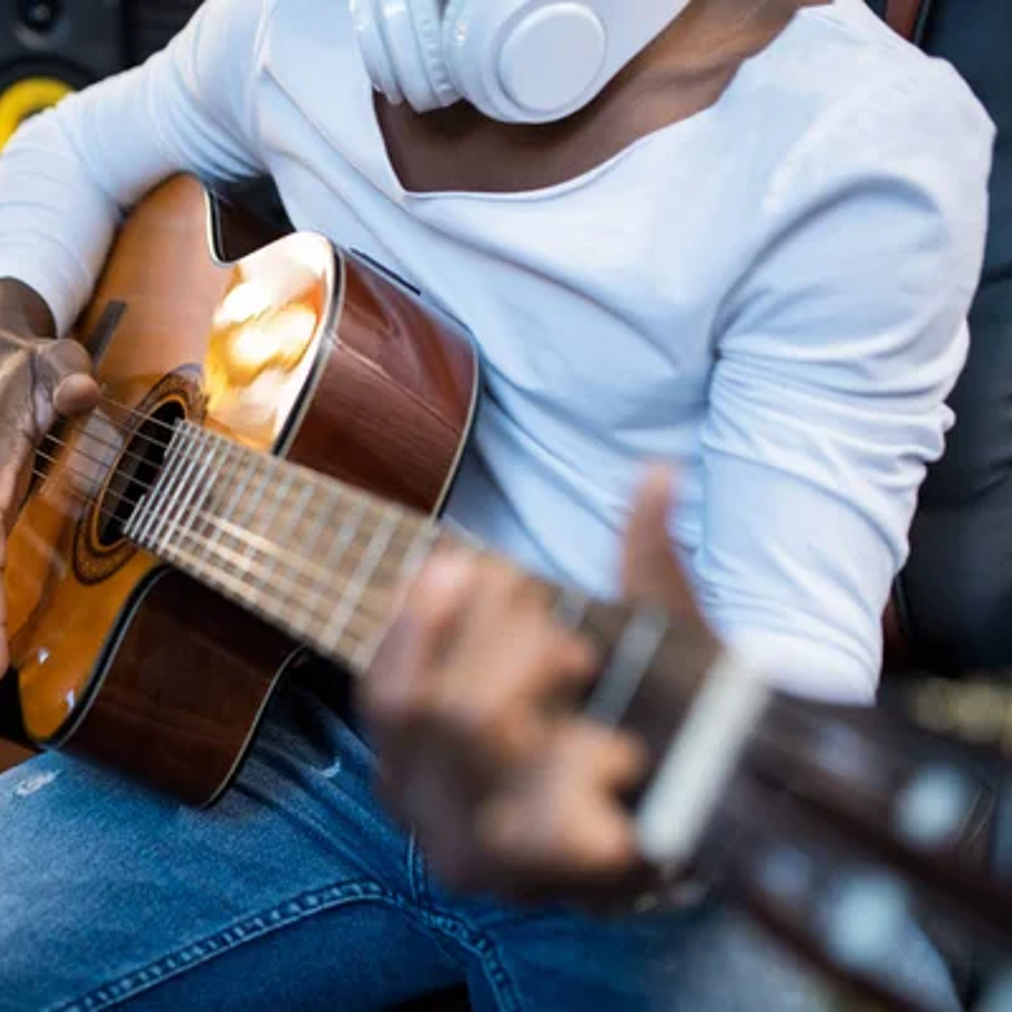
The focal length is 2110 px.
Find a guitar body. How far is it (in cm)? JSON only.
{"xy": [244, 385], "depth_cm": 110.6}
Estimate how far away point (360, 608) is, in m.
0.88
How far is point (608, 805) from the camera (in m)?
0.80
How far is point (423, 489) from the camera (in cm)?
109.3
